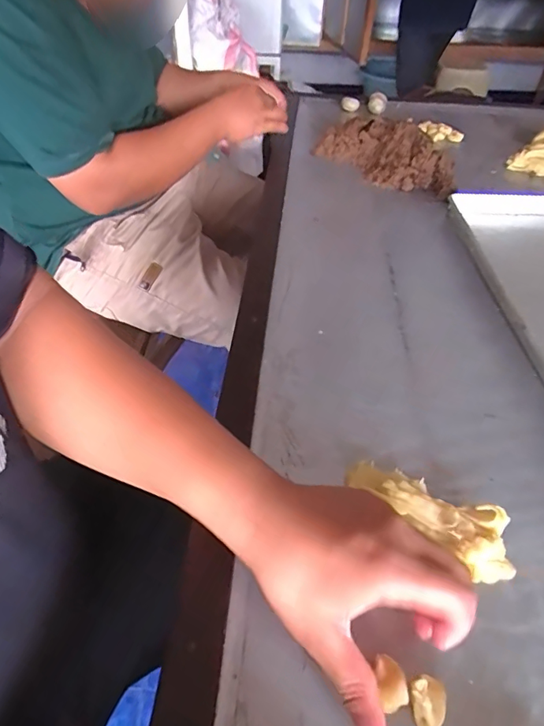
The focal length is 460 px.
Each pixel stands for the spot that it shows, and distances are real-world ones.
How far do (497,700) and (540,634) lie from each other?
0.06 meters

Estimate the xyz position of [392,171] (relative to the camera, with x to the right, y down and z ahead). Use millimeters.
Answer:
(210, -334, 796)

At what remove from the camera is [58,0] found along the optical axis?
0.60 meters

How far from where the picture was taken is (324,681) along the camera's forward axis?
281 millimetres

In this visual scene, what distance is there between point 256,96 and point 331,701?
0.81 meters

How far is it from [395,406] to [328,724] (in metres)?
0.26

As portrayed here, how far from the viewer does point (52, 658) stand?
0.34 meters

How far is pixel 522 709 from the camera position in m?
0.27

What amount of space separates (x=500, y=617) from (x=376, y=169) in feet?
2.34

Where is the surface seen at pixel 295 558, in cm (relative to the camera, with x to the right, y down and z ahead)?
(1.4, 11.2, 26.3)

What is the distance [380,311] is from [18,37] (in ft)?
1.82

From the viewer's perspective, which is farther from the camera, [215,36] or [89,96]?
[215,36]

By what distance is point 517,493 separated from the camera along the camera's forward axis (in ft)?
1.24

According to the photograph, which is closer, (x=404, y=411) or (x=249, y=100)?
(x=404, y=411)

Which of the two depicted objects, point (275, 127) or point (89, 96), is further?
point (275, 127)

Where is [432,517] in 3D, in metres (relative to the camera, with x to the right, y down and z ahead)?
(0.121, 0.115, 0.342)

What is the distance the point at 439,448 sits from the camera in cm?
40.6

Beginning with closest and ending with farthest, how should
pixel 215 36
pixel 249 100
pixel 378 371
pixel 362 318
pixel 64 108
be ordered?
pixel 378 371
pixel 362 318
pixel 64 108
pixel 249 100
pixel 215 36

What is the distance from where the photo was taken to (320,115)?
116.5 centimetres

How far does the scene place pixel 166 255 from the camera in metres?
0.81

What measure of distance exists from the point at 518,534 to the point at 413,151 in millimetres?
659

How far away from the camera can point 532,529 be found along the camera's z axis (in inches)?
14.00

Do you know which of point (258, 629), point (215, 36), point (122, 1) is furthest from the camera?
point (215, 36)
